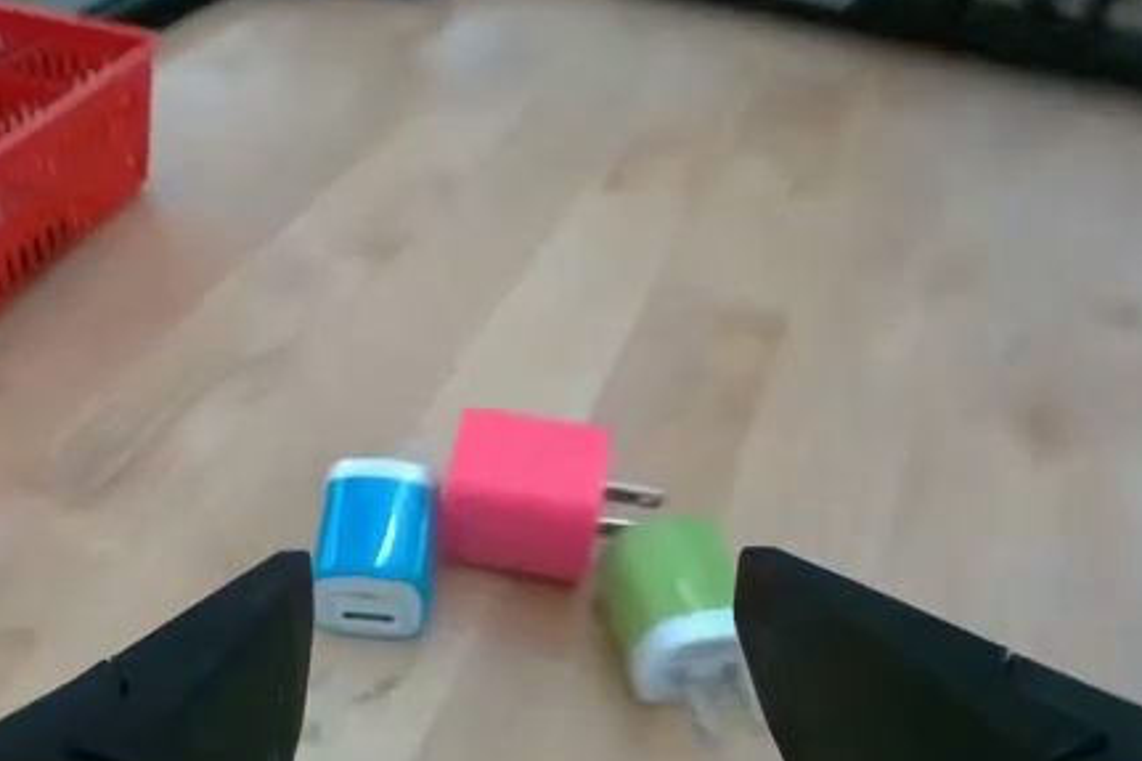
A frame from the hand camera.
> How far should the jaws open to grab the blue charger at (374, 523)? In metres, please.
I'd put it at 0.027 metres.
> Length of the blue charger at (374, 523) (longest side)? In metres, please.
Around 0.043 metres long.
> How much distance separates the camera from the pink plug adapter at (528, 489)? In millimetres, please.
Approximately 217 millimetres.
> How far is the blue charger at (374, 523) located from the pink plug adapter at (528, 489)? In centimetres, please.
My estimate is 4.1 centimetres.
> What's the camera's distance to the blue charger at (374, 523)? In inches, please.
Depth: 8.0 inches.
